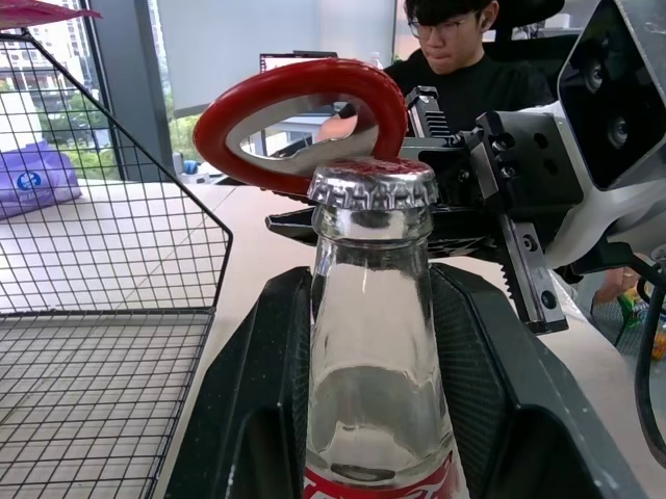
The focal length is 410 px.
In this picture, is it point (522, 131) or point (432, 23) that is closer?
point (522, 131)

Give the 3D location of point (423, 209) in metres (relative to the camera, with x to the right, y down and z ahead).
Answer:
(0.017, -0.008, 0.079)

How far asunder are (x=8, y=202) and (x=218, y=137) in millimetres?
558

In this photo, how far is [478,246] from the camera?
0.509ft

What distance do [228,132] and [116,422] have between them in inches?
8.66

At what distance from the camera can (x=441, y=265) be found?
9.4 cm

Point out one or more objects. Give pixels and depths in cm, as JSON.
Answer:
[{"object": "metal cap", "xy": [373, 186], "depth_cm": 7.4}, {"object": "seated person", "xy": [468, 63], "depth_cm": 91.9}]

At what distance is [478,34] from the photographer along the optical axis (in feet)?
2.923

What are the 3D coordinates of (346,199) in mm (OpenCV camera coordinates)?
(2, -10, 76)

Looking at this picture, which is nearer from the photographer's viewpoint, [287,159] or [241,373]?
[241,373]

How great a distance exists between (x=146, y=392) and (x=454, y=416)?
0.232 m

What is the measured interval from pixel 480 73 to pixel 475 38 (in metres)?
0.073

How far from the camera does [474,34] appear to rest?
88.8 centimetres

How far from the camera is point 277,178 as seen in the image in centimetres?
9.8

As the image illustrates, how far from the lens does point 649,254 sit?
162 mm

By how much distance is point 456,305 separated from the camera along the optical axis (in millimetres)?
78

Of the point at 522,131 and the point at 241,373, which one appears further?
the point at 522,131

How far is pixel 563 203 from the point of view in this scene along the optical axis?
0.137m
